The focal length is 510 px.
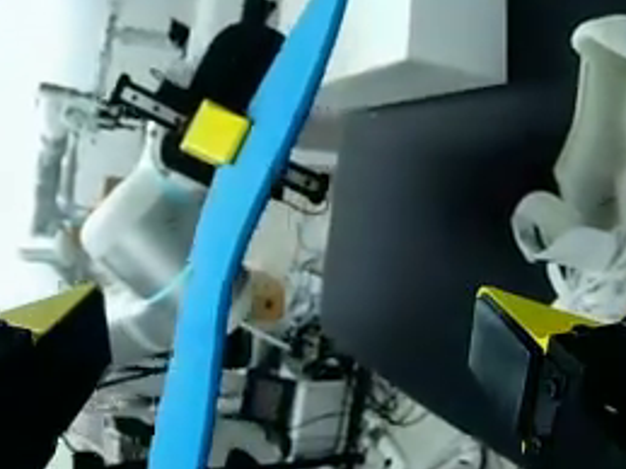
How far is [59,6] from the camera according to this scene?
12.749 ft

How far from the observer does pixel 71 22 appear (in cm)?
395.4

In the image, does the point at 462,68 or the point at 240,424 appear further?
the point at 240,424

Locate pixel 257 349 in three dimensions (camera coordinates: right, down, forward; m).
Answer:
(-0.267, 0.576, 2.496)

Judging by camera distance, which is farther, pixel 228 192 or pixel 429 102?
pixel 429 102

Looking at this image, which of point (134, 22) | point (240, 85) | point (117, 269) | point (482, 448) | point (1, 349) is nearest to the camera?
point (1, 349)

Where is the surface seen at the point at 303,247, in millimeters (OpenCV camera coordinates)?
(-56, 77, 2968)

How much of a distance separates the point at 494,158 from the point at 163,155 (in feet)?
1.230

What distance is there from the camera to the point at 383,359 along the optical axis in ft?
2.388

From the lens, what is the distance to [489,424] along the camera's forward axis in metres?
0.523

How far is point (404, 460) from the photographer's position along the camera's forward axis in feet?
6.162

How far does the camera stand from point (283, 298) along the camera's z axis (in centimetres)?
298.5

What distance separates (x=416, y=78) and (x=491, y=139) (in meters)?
0.110

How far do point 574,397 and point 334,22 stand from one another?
15.6cm

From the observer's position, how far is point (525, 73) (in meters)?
0.495

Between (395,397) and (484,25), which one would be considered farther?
(395,397)

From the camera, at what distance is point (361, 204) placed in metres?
0.809

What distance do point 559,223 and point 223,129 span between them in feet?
0.747

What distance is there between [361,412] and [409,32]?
1.953 m

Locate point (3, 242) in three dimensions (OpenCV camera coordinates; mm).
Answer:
(-2813, 215, 4121)

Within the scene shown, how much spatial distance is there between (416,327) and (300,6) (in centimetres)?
49.6

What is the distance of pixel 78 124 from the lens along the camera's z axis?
1.555 metres

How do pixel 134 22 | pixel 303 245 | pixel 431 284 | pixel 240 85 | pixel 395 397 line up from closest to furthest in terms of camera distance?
pixel 240 85, pixel 431 284, pixel 395 397, pixel 303 245, pixel 134 22
